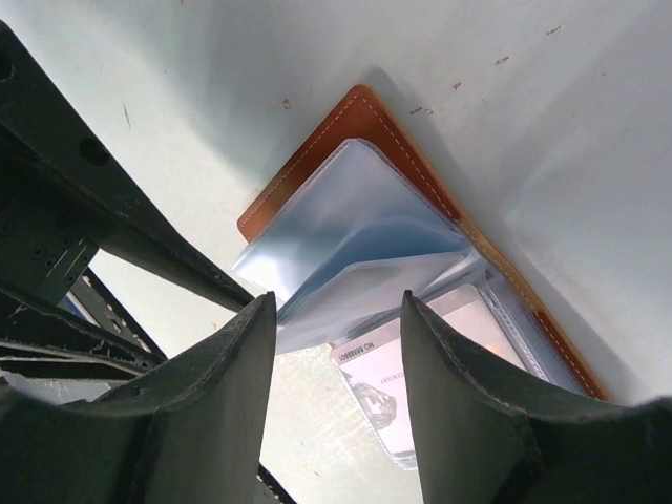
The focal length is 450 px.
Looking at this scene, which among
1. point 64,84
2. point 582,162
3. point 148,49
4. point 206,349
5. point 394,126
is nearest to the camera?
point 206,349

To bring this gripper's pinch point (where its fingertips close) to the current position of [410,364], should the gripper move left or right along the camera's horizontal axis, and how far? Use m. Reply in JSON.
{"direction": "right", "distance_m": 0.021}

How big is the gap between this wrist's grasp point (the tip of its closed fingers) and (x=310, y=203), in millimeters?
39

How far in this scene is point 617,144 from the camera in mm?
123

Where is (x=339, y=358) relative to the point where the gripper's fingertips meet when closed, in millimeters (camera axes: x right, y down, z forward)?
(1, 32, 57)

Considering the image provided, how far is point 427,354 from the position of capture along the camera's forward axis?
0.104 metres

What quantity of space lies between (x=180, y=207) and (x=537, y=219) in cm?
18.9

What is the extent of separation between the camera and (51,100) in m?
0.132

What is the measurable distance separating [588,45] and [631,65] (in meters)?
0.012

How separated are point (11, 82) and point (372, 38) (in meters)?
0.107

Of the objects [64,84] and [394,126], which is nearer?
[394,126]

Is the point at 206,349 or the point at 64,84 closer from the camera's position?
the point at 206,349

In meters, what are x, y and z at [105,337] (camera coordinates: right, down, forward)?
(-0.072, 0.027, 0.143)

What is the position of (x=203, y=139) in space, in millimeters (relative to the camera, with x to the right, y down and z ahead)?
(-64, -55, 220)

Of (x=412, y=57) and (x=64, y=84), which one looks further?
(x=64, y=84)

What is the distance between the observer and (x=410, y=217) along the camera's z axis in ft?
0.500

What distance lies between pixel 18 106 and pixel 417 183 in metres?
0.122

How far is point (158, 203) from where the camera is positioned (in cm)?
26.7

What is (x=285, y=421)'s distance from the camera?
11.47 inches

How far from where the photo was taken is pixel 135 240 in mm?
157

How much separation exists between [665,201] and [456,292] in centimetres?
6.7

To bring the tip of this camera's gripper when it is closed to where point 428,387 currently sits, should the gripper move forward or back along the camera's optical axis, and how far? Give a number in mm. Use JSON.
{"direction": "back", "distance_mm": 48}

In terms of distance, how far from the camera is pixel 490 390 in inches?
2.96

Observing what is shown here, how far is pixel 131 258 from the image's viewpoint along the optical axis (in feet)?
0.581

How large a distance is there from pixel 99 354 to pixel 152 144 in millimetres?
141

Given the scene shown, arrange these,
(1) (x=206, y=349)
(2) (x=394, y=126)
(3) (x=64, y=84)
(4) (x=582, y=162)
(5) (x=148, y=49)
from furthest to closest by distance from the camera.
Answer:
(3) (x=64, y=84), (5) (x=148, y=49), (2) (x=394, y=126), (4) (x=582, y=162), (1) (x=206, y=349)

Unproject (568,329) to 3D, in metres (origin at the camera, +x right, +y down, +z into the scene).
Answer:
(0.080, 0.027, 0.154)
